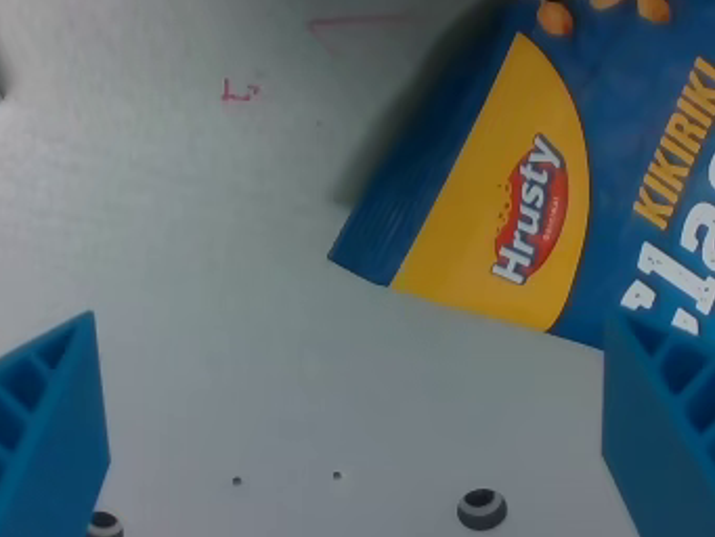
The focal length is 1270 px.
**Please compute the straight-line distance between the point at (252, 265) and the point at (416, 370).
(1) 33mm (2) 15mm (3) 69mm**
3

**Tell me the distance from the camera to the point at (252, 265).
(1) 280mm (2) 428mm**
2

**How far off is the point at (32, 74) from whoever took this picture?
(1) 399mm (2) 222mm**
1

